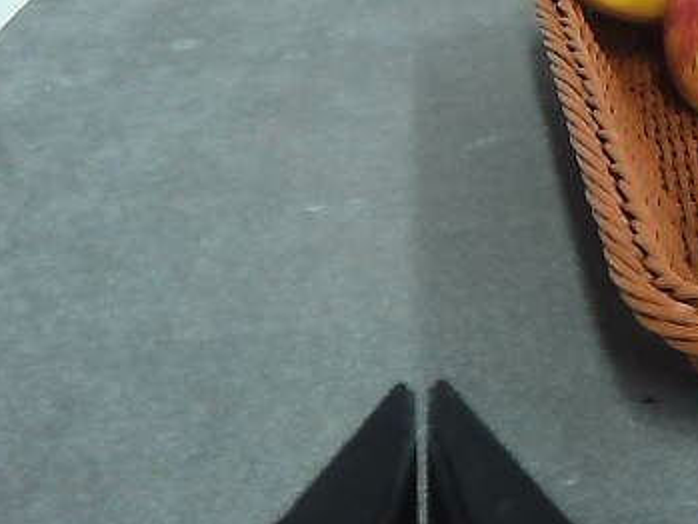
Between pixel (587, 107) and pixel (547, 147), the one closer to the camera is pixel (587, 107).
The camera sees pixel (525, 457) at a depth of 26.1 centimeters.
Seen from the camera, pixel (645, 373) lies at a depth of 27.7 centimeters.
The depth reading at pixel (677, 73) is 35.5 centimeters.
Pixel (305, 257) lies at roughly 35.2 centimeters from the camera.
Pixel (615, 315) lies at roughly 29.8 centimeters from the camera.
